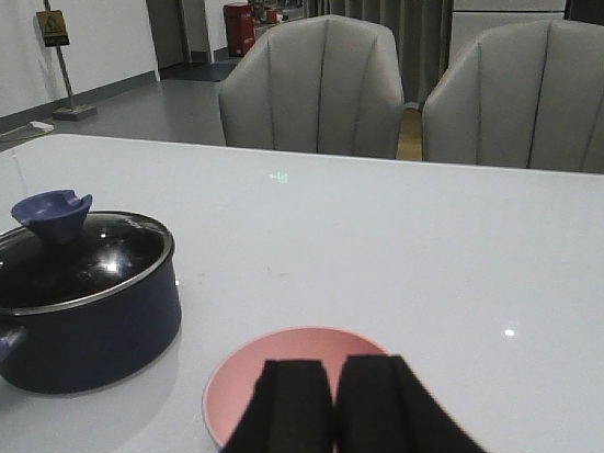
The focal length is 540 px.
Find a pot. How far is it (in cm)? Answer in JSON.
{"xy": [77, 307], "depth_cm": 39.9}
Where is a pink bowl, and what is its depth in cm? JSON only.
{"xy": [228, 394], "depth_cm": 37.3}
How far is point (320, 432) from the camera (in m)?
0.086
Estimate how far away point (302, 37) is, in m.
1.391
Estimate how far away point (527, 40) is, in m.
1.200
